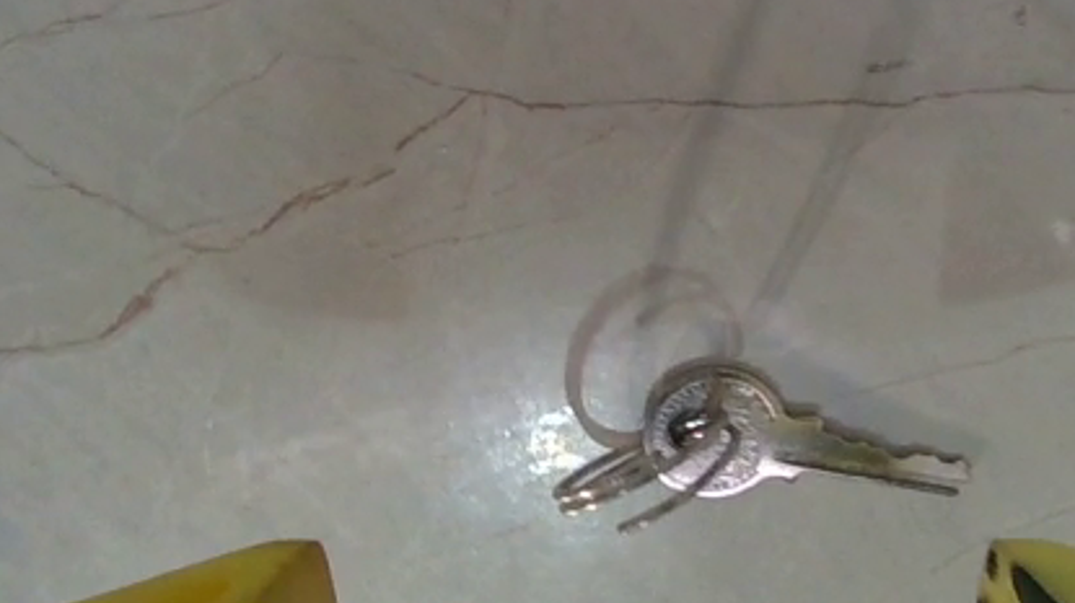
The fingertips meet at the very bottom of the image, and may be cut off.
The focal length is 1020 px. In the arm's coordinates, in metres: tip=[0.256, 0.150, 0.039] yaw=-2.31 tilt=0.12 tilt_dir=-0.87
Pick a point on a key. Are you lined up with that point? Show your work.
Key: at (773, 443)
Spot straight below the gripper: (648, 427)
Error right in the picture ≈ 0.015 m
Error up in the picture ≈ -0.003 m
Picture right, in the arm's axes = (cos(yaw), sin(yaw)) = (cos(-2.31), sin(-2.31)) = (-0.674, -0.739)
Picture up, in the arm's axes = (-sin(yaw), cos(yaw)) = (0.739, -0.674)
Move = error right × picture right + error up × picture up = 0.015 × (-0.674, -0.739) + (-0.003) × (0.739, -0.674) = (-0.012, -0.009) m
Target = tip + move = (0.256, 0.150) + (-0.012, -0.009) = (0.244, 0.141) m
Distance to move = √((-0.012)² + (-0.009)²) = 0.015 m
Lined up (within 0.02 m)? 0.015 < 0.02, so yes
